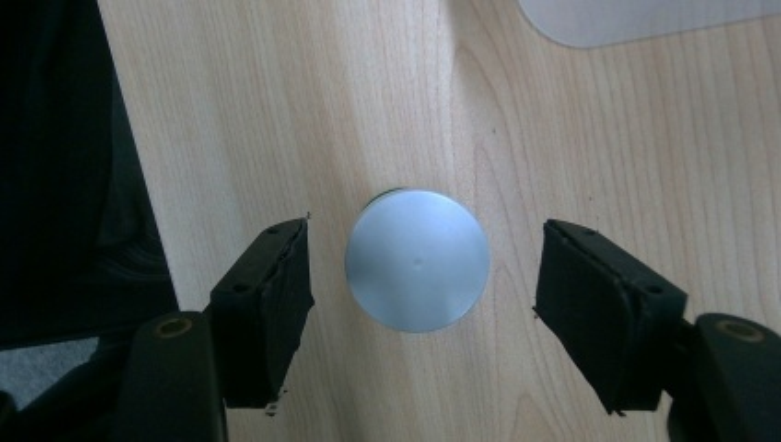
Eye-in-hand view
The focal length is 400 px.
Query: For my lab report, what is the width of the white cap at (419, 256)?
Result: I'd say 39 mm.
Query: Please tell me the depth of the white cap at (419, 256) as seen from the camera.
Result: That's 109 mm.
